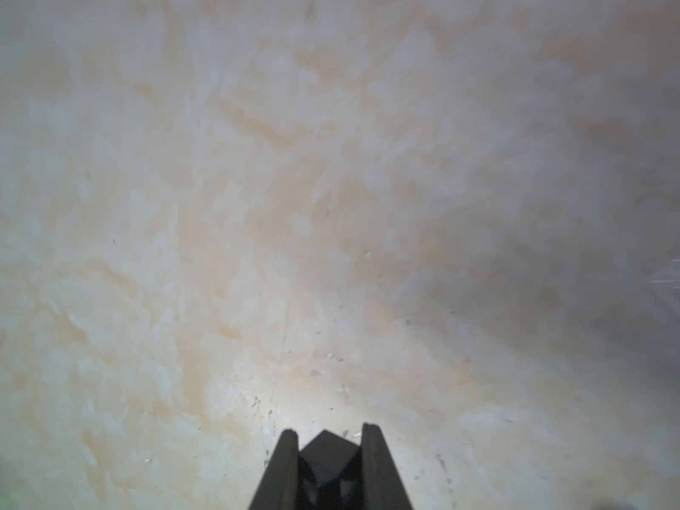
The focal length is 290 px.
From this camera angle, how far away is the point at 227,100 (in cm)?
19.7

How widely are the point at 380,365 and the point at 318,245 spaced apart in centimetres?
7.8

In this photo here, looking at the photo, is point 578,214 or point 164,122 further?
point 164,122

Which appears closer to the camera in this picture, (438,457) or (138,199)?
(438,457)

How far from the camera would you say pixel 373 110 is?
185mm

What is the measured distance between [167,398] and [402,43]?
26.5cm

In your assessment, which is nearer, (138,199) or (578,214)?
(578,214)

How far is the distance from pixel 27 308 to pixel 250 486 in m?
0.21

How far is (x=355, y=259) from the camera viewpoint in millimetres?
179

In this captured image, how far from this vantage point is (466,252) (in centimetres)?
17.2

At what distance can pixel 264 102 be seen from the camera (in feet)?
0.64

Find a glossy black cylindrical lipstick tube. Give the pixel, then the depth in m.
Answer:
(329, 464), 0.072 m

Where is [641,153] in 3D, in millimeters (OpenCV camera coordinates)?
(160, -50, 167)

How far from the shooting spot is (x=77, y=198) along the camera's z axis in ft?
0.67

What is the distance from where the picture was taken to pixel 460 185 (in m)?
0.17

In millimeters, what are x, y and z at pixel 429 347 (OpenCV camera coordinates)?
(52, 51, 170)

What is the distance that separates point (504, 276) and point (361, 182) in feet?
0.32

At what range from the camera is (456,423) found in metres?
0.17
